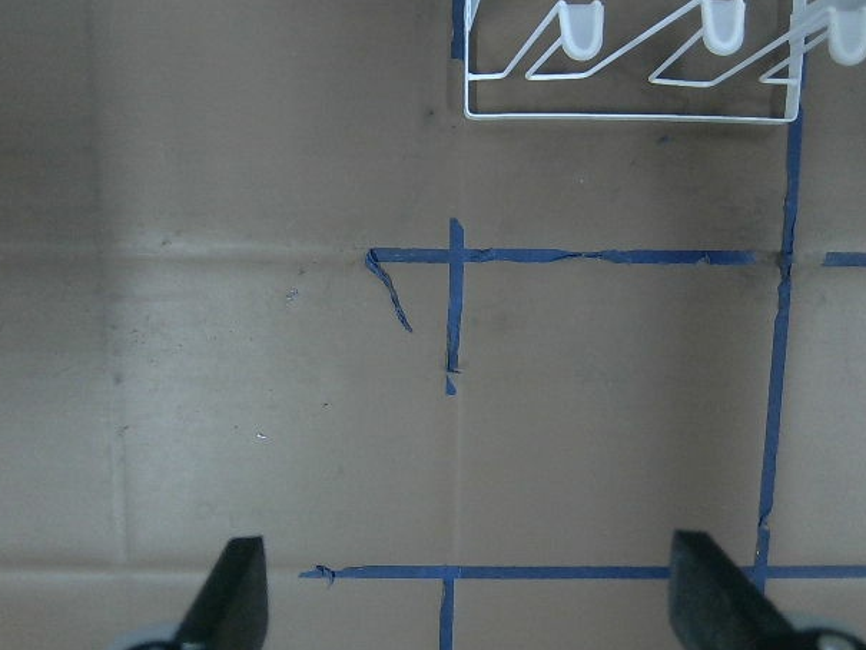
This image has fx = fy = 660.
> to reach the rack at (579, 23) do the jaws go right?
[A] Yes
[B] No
[A] Yes
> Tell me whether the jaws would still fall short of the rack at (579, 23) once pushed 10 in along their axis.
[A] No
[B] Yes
[A] No
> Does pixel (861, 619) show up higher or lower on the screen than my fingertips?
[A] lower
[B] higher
[A] lower
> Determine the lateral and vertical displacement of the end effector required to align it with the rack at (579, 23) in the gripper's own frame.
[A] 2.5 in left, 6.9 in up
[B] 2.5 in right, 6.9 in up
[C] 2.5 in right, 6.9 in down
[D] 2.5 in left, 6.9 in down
[B] 2.5 in right, 6.9 in up
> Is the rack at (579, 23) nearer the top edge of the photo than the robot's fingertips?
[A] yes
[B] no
[A] yes
